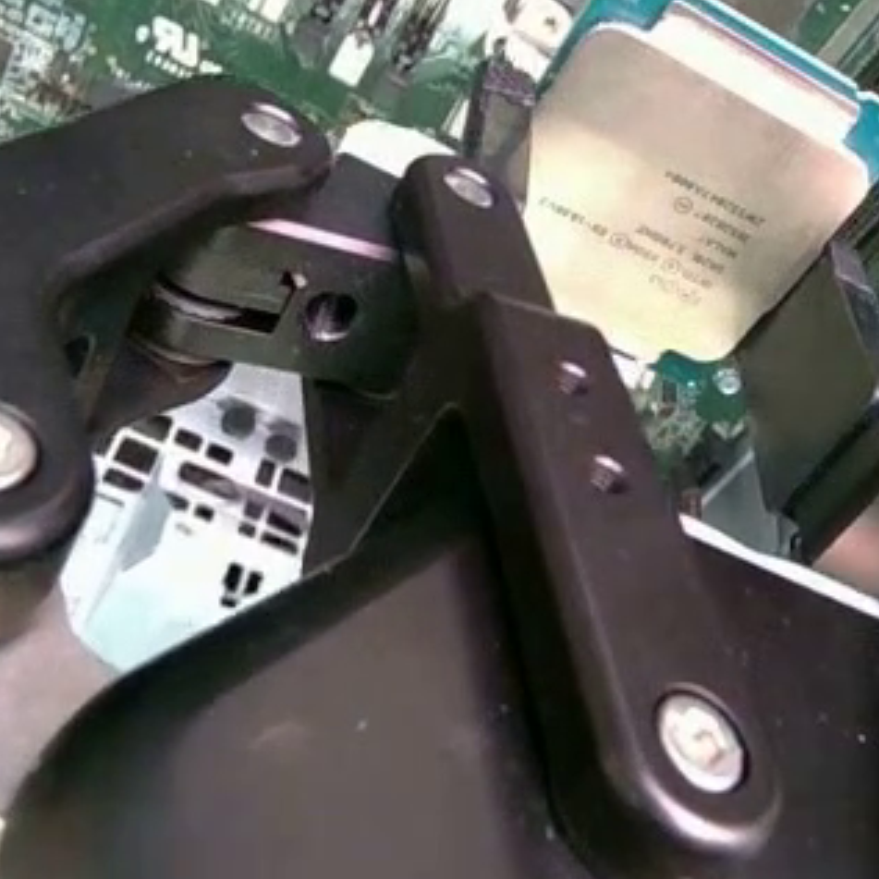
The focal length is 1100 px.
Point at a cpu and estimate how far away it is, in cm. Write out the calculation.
Location: (714, 181)
Edges: (538, 93), (812, 261)
Size in pixels = sqrt((812 - 538)**2 + (261 - 93)**2) = 321 px
True size ~ 4.4 cm
Distance from the camera = focal length * true size / size in pixels = 1100 * 4.4 / 321 = 15.1 cm
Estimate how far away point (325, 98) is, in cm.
26.0
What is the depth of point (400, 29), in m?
0.24
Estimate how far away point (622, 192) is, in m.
0.14
